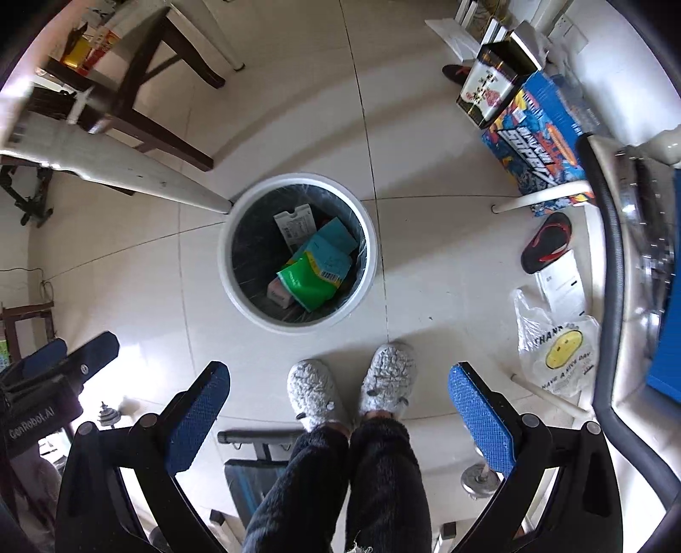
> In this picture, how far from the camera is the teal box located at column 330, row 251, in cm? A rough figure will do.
Approximately 47 cm
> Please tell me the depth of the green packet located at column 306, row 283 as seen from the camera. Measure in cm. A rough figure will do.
Approximately 41 cm
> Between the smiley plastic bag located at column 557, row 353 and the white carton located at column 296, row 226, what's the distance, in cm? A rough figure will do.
Approximately 73 cm
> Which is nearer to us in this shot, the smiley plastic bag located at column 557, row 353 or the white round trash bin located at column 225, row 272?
The white round trash bin
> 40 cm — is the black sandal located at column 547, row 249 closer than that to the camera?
Nope
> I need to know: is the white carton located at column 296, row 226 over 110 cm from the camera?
Nope
